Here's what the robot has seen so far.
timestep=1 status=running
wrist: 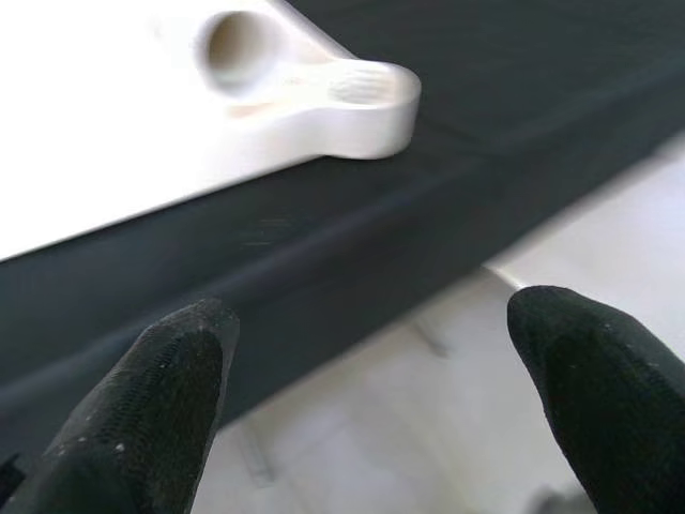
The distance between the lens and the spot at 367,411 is 886 millimeters.
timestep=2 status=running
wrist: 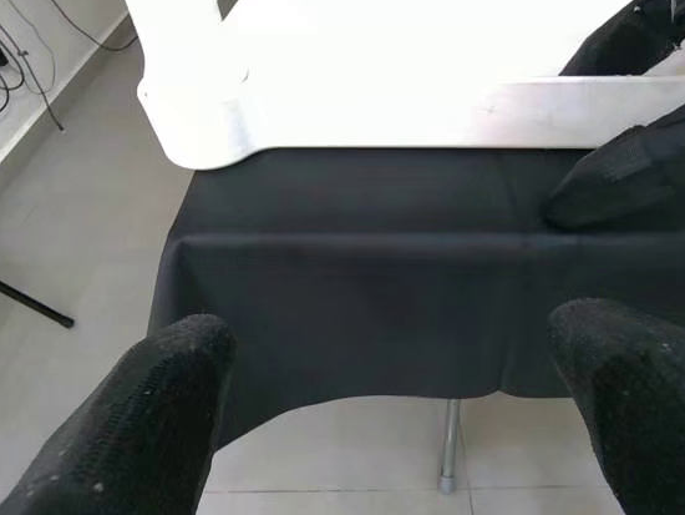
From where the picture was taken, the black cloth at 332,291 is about 242 millimeters away.
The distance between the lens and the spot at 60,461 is 61 millimeters.
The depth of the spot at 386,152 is 258 millimeters.
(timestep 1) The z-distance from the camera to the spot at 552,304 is 90 millimeters.
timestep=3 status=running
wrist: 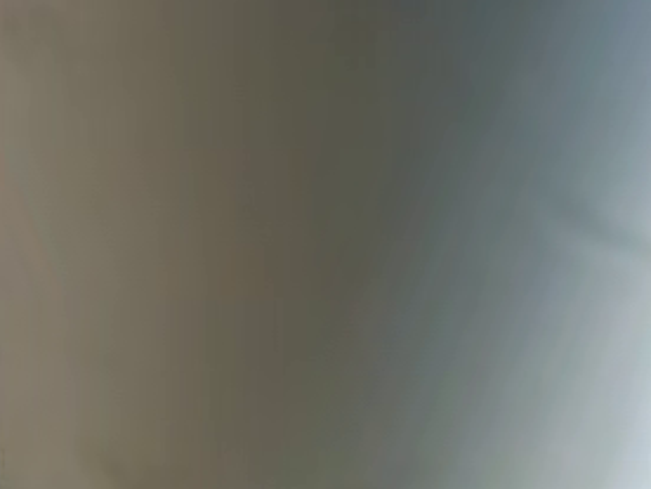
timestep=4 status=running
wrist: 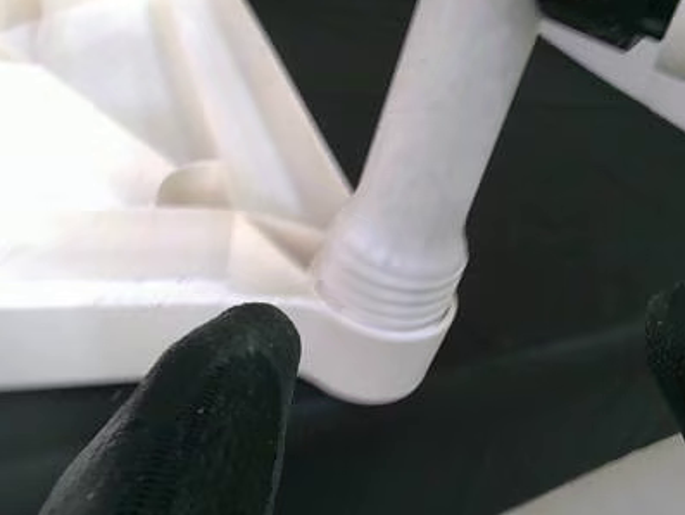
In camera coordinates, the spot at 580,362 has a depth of 344 millimeters.
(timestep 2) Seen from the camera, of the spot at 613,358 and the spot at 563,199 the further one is the spot at 563,199.
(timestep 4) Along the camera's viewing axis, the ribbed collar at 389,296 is 255 millimeters out.
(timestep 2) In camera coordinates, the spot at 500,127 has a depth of 235 millimeters.
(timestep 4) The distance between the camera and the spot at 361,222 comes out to 252 millimeters.
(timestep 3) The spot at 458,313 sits 52 millimeters from the camera.
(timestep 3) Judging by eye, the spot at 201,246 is 49 millimeters from the camera.
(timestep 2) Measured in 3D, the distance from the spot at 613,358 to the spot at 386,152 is 196 millimeters.
